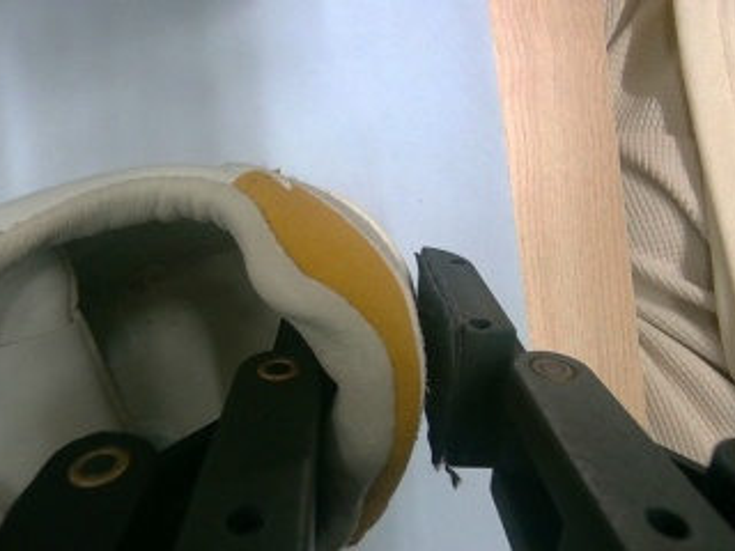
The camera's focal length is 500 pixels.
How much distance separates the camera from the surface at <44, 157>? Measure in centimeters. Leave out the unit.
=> 12.6
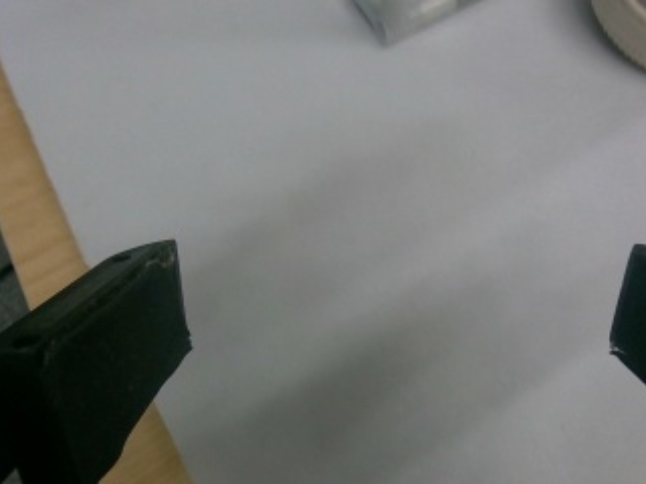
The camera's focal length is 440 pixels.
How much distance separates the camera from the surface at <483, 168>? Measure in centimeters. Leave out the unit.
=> 16.3
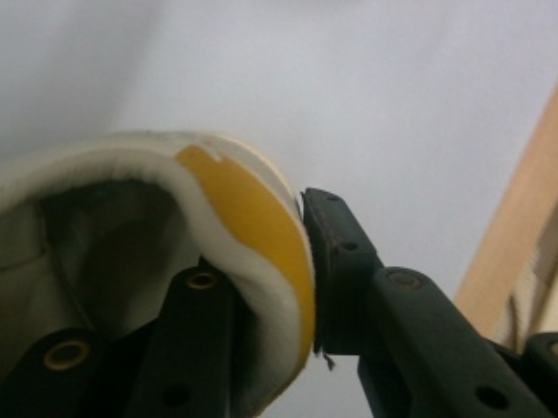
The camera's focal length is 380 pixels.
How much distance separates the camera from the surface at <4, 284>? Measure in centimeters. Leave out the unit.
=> 8.2
